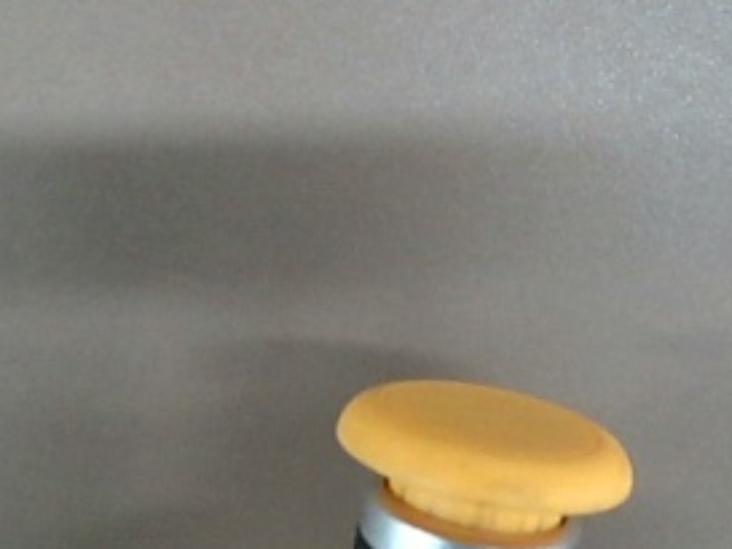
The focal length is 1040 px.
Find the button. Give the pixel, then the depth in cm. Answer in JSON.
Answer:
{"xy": [481, 518], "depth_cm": 13.1}

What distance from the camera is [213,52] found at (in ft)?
0.651

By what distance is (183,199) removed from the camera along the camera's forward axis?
0.203 meters

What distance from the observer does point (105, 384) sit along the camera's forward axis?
0.210m

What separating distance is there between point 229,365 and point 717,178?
10.1 centimetres

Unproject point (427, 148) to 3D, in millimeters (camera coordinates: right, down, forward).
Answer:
(12, -24, 197)

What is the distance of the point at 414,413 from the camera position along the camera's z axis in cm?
14.2

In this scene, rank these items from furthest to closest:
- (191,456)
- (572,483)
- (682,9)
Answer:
(191,456)
(682,9)
(572,483)

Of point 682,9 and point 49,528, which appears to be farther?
point 49,528

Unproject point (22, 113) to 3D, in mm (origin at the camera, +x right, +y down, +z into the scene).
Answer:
(-64, -30, 204)

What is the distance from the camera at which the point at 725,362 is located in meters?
0.197

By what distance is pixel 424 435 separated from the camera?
0.136 m

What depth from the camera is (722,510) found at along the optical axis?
0.201m

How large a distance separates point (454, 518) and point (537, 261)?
0.077 m

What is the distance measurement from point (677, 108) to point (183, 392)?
0.110 metres

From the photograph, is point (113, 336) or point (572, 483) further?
point (113, 336)

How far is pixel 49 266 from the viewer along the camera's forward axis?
0.680 feet

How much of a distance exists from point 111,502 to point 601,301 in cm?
10.5
